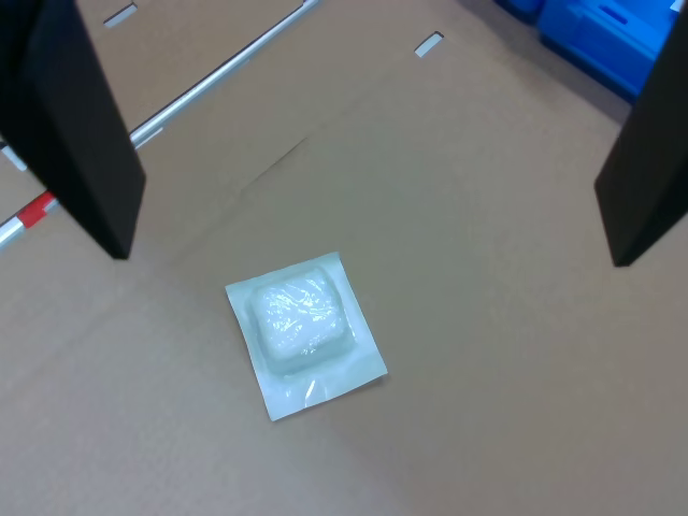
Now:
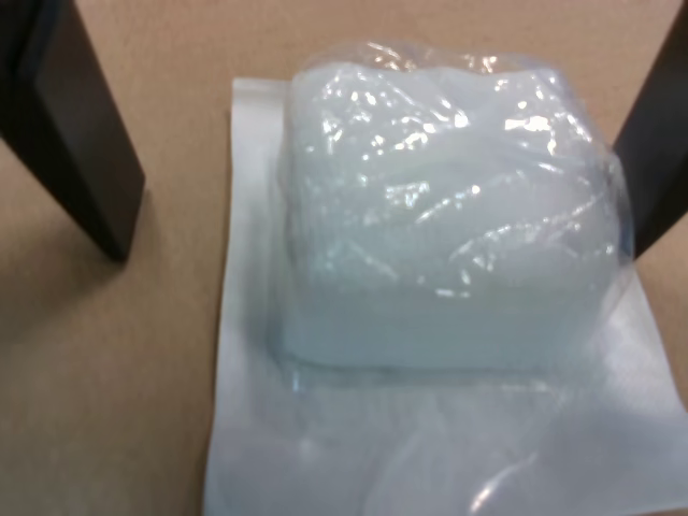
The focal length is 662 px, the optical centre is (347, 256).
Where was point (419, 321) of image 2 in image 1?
[305, 359]
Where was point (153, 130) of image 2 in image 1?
[206, 311]
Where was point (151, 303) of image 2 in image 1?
[233, 369]
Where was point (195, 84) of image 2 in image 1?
[210, 287]
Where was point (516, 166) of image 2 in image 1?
[317, 314]
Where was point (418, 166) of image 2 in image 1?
[293, 323]
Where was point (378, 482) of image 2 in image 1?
[308, 395]
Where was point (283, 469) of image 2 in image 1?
[284, 400]
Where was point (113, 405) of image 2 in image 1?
[237, 400]
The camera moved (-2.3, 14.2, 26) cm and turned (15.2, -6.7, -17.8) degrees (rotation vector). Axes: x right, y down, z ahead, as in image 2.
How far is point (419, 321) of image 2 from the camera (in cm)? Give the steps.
Same point in image 1: (305, 359)
Lens distortion: small
Corrected for the turn = (305, 359) rotated by (-15.2, 6.7, 17.8) degrees = (321, 540)
Shift in y = 540 - 321 = 219 px
Pixels from centre = 540 - 256 = 284 px
Depth = (focal length · move down - pixels from centre · move ahead) / shift = (662 · 14.2 - 284 · 26) / 219 = (9400.4 - 7384) / 219 = 2016.4 / 219 = 9.2 cm
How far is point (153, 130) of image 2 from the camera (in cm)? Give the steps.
Same point in image 1: (206, 311)
Lens distortion: small
Corrected for the turn = (206, 311) rotated by (-15.2, 6.7, 17.8) degrees = (241, 454)
Shift in y = 454 - 130 = 324 px
Pixels from centre = 454 - 256 = 198 px
Depth = (focal length · move down - pixels from centre · move ahead) / shift = (662 · 14.2 - 198 · 26) / 324 = (9400.4 - 5148) / 324 = 4252.4 / 324 = 13.1 cm
